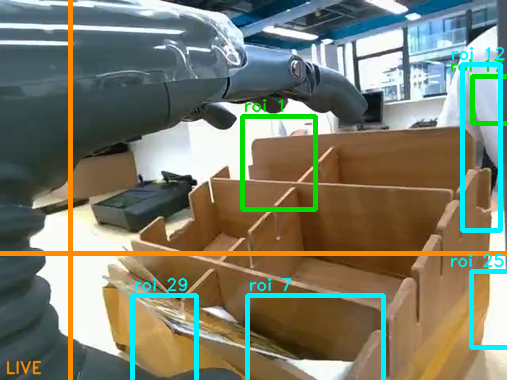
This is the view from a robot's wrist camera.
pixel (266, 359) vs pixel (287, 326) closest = Pixel (266, 359)
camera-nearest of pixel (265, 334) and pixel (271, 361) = Pixel (271, 361)
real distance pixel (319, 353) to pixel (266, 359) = 0.04 m
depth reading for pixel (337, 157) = 0.26 m
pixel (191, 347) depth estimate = 0.17 m
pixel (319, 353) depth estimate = 0.15 m
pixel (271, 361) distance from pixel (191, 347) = 0.06 m
